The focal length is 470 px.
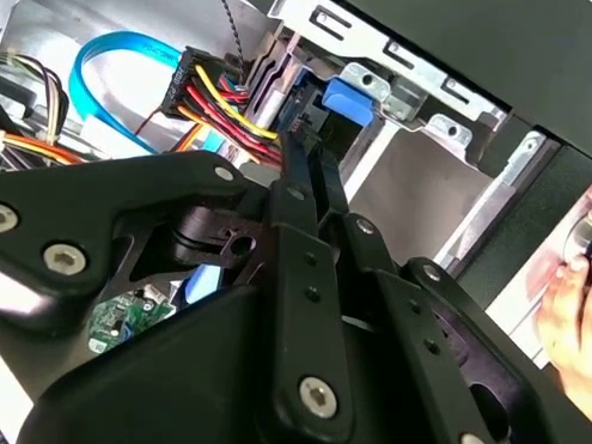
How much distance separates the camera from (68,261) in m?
0.068

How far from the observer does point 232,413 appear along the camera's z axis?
6.5 centimetres

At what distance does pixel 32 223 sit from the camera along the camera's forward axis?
7.0cm

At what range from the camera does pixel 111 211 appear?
3.21 inches

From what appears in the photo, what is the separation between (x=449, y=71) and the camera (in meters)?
0.143

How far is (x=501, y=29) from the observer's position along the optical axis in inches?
5.33

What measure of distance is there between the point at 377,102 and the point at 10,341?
0.128 metres

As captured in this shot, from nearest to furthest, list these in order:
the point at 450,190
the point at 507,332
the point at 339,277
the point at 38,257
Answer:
1. the point at 38,257
2. the point at 339,277
3. the point at 450,190
4. the point at 507,332

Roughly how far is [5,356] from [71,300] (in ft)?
0.037

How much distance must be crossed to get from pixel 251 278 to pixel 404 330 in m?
0.032

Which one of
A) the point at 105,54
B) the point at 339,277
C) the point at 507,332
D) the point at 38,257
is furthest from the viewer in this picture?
the point at 507,332

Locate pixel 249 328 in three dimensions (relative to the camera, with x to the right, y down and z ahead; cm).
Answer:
(-0.8, 1.8, 8.1)

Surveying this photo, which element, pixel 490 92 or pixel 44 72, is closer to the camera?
pixel 490 92

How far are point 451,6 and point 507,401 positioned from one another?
10.1cm

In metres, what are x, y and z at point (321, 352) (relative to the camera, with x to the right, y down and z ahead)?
(0.004, 0.020, 0.073)

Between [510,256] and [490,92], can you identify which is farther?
[510,256]

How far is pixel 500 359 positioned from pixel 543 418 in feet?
0.048

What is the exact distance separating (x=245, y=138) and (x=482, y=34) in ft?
0.270

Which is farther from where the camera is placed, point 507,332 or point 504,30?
point 507,332

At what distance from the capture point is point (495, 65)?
14.0 centimetres

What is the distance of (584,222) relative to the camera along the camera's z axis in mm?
386

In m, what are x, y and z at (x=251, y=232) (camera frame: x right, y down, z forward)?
(-0.011, 0.003, 0.115)

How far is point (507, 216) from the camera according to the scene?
0.543 feet
